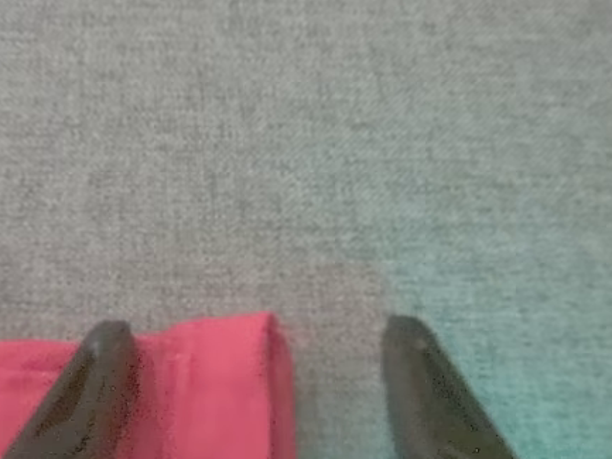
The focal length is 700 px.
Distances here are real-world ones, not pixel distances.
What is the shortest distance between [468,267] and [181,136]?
0.052 meters

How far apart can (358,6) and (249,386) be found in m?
0.079

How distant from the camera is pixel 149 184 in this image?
0.114 metres

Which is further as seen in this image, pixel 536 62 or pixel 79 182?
pixel 536 62

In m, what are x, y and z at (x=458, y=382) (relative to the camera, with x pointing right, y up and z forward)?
(0.021, -0.021, 0.095)

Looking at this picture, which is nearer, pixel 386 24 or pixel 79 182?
pixel 79 182

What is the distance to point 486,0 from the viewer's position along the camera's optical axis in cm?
14.1

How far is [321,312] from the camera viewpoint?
0.107 m

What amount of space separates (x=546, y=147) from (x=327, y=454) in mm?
66

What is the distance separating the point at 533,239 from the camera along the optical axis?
0.117m

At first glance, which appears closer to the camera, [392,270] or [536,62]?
[392,270]

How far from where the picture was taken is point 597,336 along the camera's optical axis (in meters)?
0.111

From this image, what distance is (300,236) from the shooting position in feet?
0.370

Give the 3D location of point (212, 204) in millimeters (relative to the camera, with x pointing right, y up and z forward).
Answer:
(-15, 4, 114)

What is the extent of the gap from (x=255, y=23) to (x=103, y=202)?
4.6 centimetres

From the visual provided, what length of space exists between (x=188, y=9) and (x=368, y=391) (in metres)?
0.079

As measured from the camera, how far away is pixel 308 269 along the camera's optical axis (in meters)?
0.110

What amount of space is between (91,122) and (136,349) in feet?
0.141

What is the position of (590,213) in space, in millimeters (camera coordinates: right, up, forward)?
(47, 2, 120)

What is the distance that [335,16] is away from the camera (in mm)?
135

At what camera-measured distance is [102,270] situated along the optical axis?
0.349 feet
